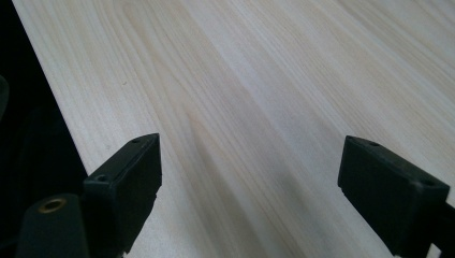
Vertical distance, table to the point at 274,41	0 cm
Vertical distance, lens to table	14 cm
